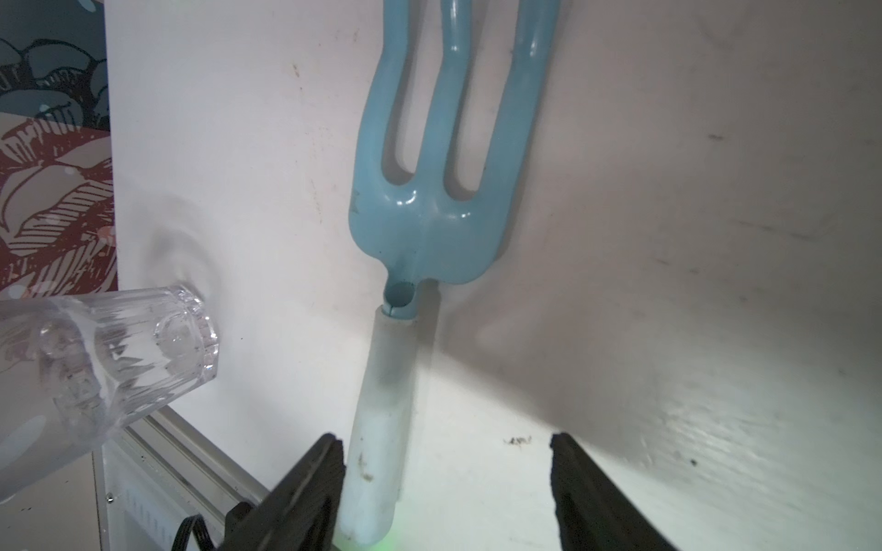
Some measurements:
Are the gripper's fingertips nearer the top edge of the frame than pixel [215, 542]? Yes.
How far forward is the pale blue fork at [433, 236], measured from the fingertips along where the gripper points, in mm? 46 millimeters forward.
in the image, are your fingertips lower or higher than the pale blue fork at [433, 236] Lower.
